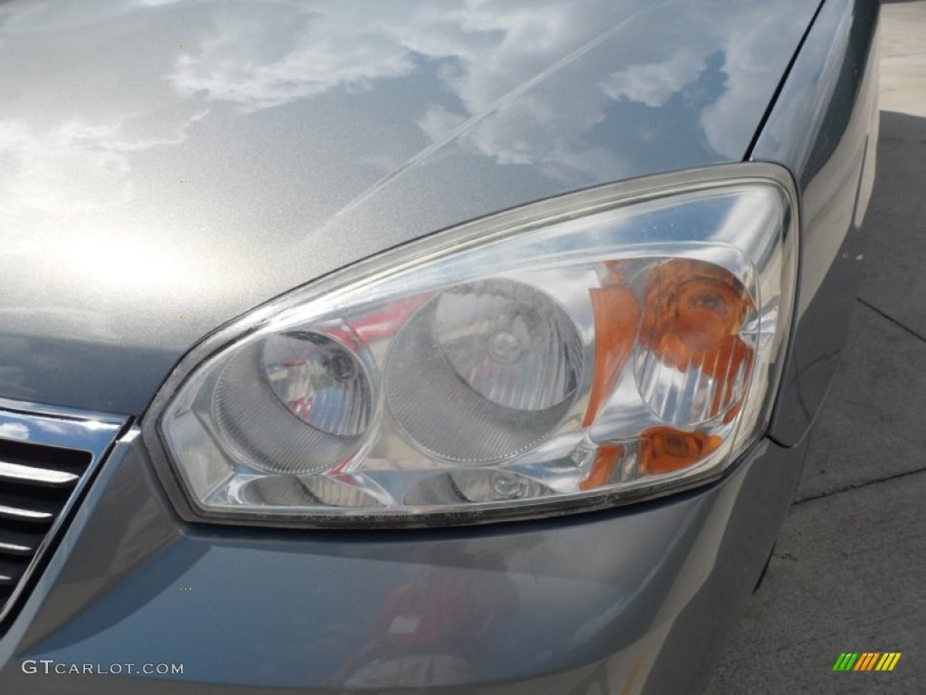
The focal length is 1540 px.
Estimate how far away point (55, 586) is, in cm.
112.7
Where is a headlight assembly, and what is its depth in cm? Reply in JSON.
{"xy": [502, 363], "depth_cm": 116.9}
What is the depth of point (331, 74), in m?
1.46
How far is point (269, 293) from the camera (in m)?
1.17
